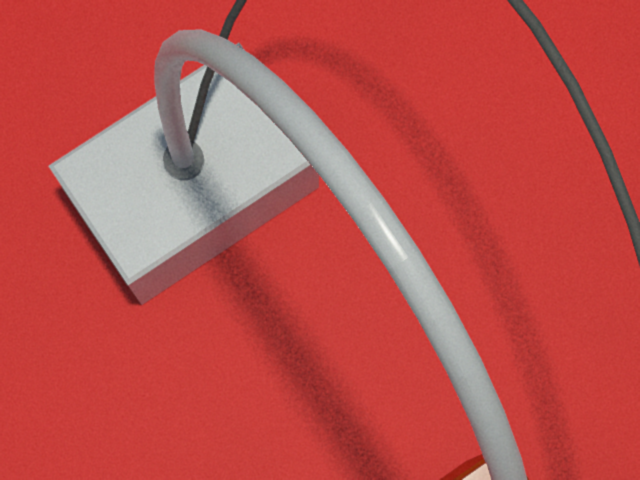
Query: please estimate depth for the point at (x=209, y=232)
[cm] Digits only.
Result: 72.7
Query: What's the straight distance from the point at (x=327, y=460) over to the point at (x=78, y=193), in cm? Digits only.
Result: 17.8
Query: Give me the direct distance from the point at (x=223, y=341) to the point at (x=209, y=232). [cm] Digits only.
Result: 7.6
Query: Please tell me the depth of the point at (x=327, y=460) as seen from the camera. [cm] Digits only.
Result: 77.1
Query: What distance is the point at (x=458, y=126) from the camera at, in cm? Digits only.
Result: 80.2
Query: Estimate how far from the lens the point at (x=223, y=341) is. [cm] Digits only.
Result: 78.1
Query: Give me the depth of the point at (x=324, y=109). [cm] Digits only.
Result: 80.3
